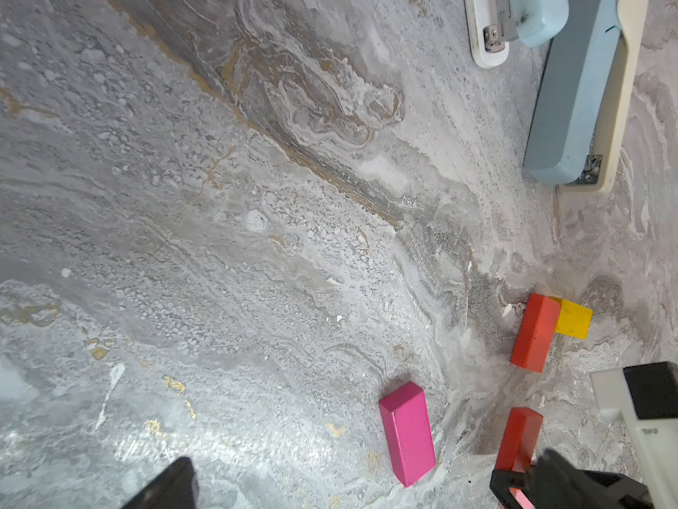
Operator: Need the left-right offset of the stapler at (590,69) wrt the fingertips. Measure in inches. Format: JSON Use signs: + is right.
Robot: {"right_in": 6.1}
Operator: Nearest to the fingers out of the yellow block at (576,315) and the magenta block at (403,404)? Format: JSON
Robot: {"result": "magenta block"}
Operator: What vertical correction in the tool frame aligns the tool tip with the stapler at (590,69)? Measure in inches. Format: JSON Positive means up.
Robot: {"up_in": 3.9}
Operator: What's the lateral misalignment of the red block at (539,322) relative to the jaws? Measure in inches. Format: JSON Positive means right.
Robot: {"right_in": 5.6}
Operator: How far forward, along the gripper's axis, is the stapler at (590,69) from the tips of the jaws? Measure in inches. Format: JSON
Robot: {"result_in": 8.1}
